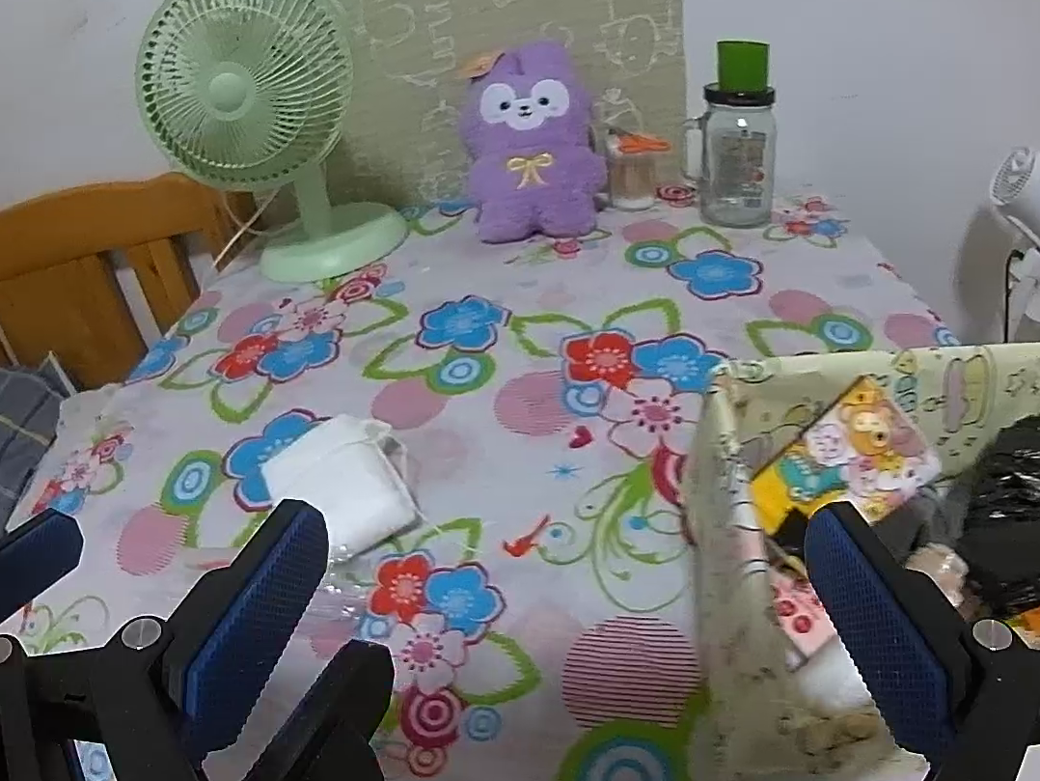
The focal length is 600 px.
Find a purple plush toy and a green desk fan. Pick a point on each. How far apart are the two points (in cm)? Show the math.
Purple plush toy: at (533, 176), depth ≈ 56.2 cm
Green desk fan: at (244, 71), depth ≈ 40.6 cm
Difference in the image plane ≈ 24.4 cm
Depth difference = 56.2 - 40.6 = 15.6 cm
Straight-line distance = sqrt(difference in the image plane^2 + depth difference^2) = sqrt(24.4^2 + 15.6^2) = 29.0 cm
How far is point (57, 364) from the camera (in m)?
0.767
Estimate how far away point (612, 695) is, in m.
0.215
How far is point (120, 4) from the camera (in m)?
0.527
